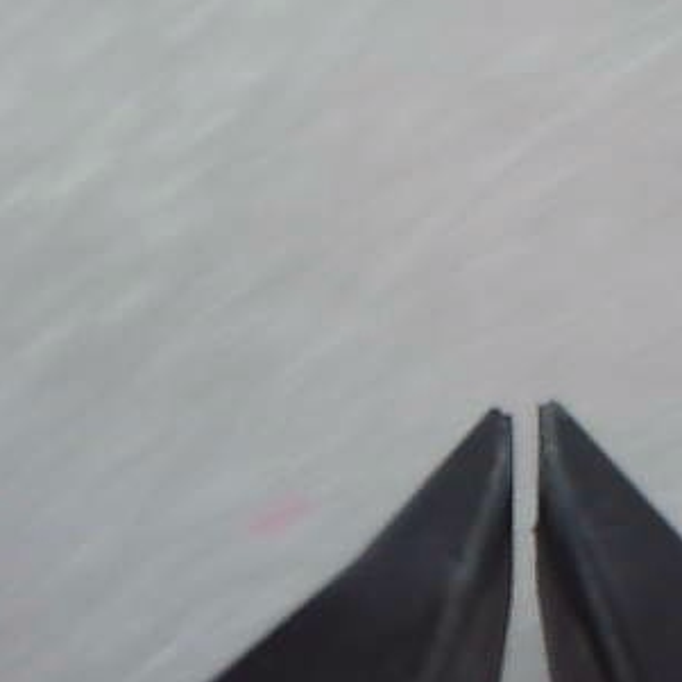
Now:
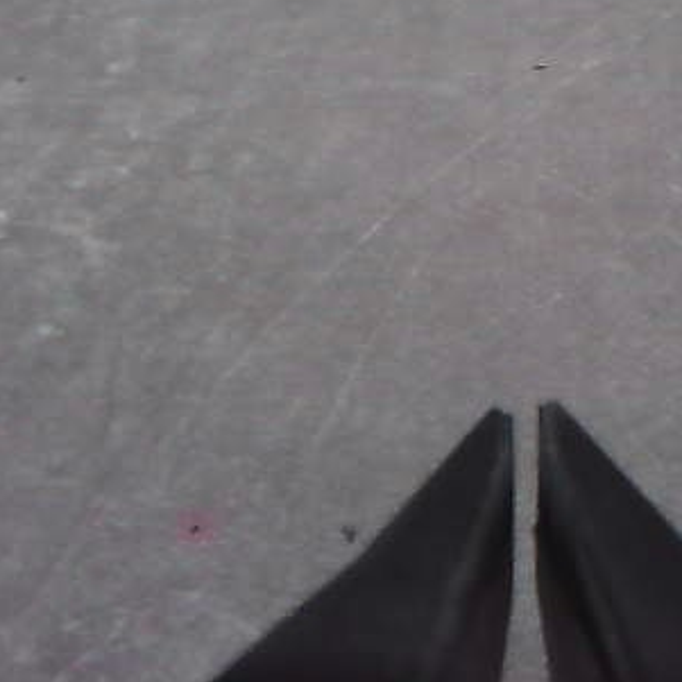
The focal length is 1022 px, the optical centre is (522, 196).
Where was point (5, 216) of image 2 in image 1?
[79, 183]
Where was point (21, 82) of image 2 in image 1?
[88, 37]
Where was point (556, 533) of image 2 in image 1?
on the gripper
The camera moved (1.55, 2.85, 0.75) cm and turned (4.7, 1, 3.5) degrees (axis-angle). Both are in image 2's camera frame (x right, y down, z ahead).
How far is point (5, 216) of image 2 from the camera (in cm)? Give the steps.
Same point in image 1: (79, 183)
Lens distortion: small
With the camera's turn undone = (79, 183) rotated by (-4.7, -1, -3.5) degrees = (59, 295)
Shift in y = 295 - 216 = 79 px
Pixels from centre = 295 - 196 = 99 px
Depth = (focal length * move down - pixels from centre * move ahead) / shift = (1022 * 2.85 - 99 * 0.75) / 79 = (2912.7 - 74.25) / 79 = 2838.45 / 79 = 35.9 cm
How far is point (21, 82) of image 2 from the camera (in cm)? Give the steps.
Same point in image 1: (88, 37)
Lens distortion: small
With the camera's turn undone = (88, 37) rotated by (-4.7, -1, -3.5) degrees = (64, 148)
Shift in y = 148 - 82 = 66 px
Pixels from centre = 148 - 196 = -48 px
Depth = (focal length * move down - pixels from centre * move ahead) / shift = (1022 * 2.85 - (-48) * 0.75) / 66 = (2912.7 - (-36)) / 66 = 2948.7 / 66 = 44.7 cm
